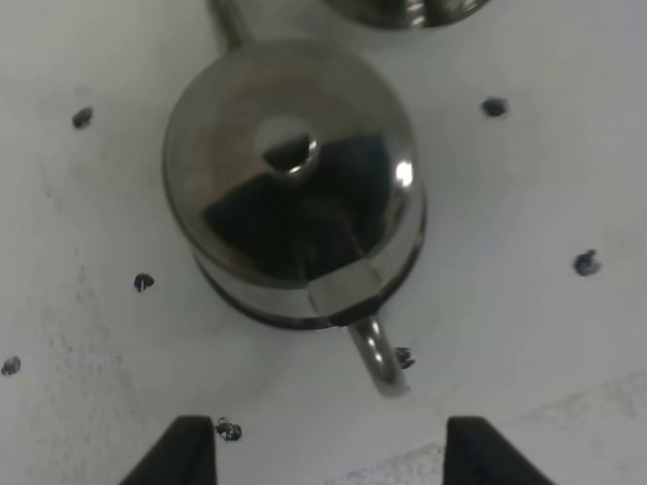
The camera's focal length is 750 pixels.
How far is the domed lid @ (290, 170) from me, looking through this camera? 21.1cm
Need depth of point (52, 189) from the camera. 31.4cm
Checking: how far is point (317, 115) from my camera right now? 21.4cm
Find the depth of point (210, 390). 30.0cm
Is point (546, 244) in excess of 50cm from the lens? no
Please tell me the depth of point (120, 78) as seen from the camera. 31.8cm
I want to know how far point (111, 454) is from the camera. 29.9cm
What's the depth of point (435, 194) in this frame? 30.5cm
